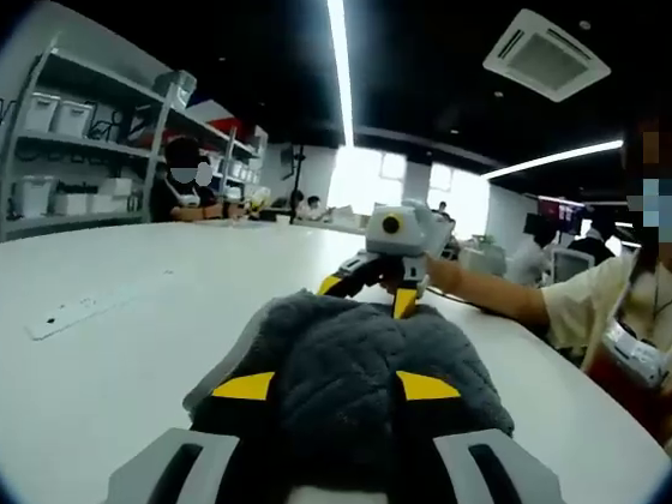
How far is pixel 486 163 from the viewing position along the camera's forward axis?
16.024 ft

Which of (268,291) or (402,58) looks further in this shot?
(402,58)

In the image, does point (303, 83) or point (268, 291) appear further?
point (303, 83)

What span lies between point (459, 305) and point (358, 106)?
448.2 cm

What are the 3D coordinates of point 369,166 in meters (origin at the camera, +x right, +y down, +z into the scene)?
(0.792, -2.065, 5.860)

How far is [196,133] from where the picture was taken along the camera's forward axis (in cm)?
280.5

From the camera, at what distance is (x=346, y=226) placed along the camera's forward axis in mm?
3600

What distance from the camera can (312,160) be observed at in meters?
5.885

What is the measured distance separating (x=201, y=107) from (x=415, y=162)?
15.914 feet

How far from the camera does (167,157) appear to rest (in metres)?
1.217

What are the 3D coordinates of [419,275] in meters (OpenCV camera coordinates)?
(0.101, 0.028, 0.297)

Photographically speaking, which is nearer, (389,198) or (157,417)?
(157,417)

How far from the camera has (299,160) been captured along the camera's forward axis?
223.7cm

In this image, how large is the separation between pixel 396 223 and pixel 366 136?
19.311ft

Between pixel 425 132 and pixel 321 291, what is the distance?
17.011ft

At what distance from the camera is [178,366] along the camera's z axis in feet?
0.472

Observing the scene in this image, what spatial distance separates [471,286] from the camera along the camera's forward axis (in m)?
0.396
